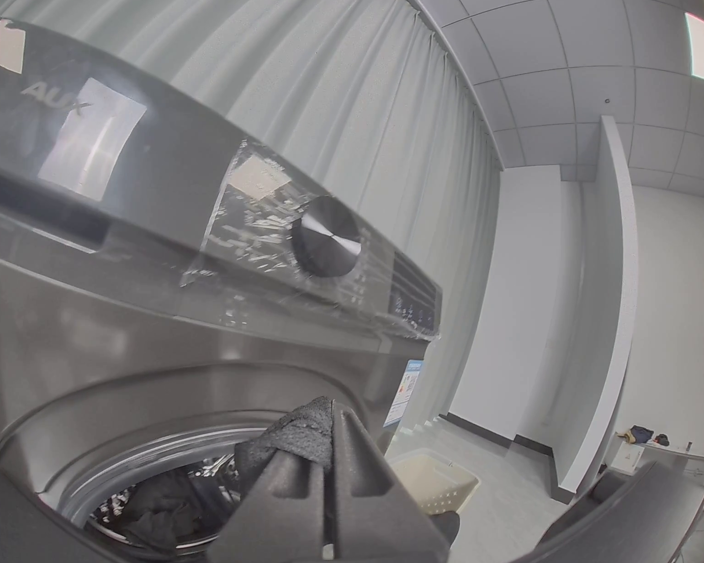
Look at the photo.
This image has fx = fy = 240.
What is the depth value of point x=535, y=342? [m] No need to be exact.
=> 1.86m
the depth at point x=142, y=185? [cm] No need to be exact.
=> 8cm
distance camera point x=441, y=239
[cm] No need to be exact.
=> 146cm
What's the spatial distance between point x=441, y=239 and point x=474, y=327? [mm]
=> 1248mm
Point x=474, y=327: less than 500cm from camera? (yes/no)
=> yes
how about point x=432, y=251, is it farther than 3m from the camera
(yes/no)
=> no
